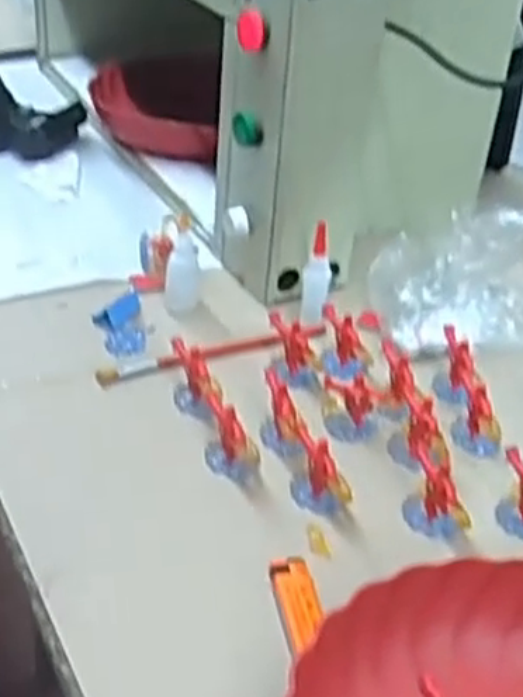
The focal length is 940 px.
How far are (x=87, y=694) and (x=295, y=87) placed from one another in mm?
469

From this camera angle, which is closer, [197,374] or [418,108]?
[197,374]

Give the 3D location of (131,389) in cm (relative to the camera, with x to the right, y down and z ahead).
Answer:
(-10.0, 3.2, 71.5)

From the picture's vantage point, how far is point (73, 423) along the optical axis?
70.0cm

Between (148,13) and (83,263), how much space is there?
502mm

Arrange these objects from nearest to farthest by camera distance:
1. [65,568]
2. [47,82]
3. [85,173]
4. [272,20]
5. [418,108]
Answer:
[65,568] → [272,20] → [418,108] → [85,173] → [47,82]

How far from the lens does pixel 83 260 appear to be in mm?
856

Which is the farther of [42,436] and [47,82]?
[47,82]

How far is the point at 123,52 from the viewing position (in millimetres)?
1271

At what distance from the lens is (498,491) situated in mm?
637

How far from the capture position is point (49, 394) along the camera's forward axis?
27.83 inches

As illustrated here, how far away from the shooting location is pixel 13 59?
1.32 meters

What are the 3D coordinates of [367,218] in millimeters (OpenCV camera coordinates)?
(105, -129, 953)

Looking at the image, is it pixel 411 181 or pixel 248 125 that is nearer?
pixel 248 125

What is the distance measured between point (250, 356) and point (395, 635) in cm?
29.5

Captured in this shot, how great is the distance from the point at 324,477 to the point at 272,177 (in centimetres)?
28.0

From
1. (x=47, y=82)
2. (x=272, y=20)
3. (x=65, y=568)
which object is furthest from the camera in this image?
(x=47, y=82)

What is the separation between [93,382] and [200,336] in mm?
105

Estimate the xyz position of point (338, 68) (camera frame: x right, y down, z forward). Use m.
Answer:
(0.059, -0.216, 0.745)

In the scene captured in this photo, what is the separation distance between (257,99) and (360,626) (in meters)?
0.44

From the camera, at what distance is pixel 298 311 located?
32.11 inches

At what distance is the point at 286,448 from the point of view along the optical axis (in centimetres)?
65.3

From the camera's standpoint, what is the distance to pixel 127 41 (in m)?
1.25
